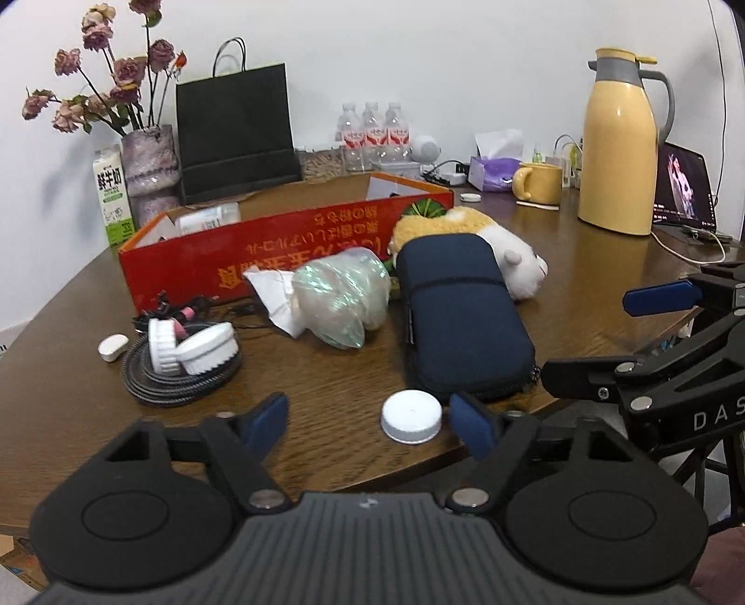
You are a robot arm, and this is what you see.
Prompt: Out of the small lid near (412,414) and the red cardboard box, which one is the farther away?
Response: the red cardboard box

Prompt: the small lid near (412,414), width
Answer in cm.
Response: about 2.9cm

